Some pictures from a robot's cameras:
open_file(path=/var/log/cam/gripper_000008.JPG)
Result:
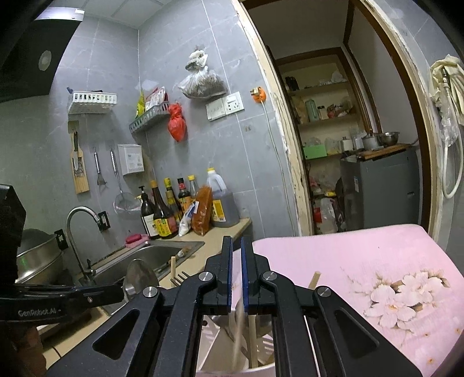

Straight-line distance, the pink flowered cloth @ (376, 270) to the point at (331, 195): 155 cm.
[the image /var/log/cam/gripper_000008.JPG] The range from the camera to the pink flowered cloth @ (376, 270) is 25 cm.
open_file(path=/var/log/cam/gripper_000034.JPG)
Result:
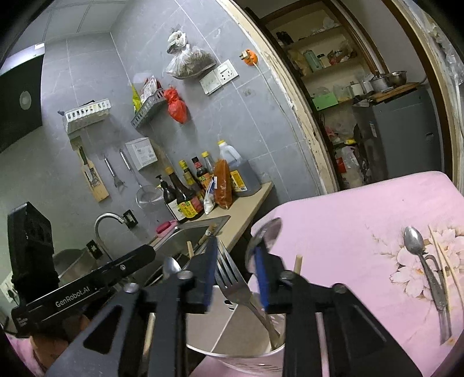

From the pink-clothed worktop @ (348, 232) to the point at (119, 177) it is 93 cm.
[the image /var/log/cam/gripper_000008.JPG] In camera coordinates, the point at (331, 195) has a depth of 162 cm.
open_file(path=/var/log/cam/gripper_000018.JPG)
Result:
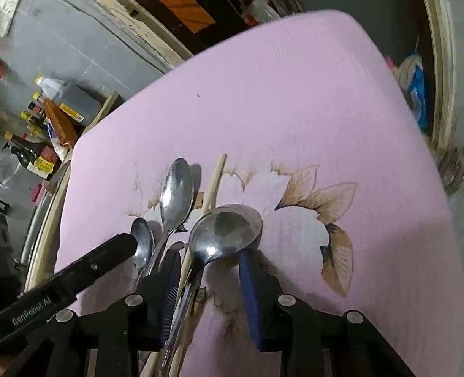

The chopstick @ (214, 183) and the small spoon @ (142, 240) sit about 7 cm from each other.
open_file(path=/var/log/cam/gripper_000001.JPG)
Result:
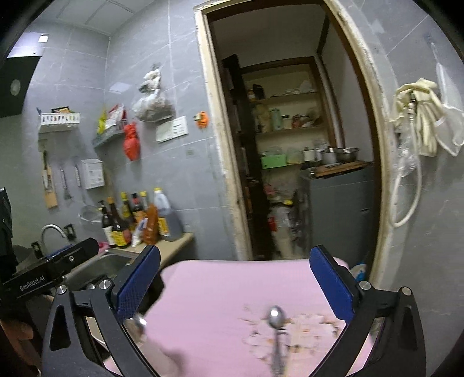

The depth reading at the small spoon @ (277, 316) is 30 cm.
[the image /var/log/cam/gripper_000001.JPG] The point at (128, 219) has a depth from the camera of 83 cm.
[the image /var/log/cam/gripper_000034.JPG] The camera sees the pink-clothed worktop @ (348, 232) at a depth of 29 cm.
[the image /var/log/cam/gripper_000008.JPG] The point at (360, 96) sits 128 cm from the camera.
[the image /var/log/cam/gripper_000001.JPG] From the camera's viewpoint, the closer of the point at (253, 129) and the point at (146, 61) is the point at (146, 61).
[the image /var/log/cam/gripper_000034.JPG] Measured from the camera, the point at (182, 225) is 83 cm away.
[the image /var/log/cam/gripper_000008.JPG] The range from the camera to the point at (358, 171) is 87 cm.
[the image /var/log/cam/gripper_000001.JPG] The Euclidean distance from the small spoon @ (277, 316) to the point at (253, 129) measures 149 cm.
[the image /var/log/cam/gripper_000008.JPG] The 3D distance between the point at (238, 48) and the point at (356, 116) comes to 159 cm.
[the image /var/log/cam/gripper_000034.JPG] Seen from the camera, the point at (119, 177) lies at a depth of 75 cm.
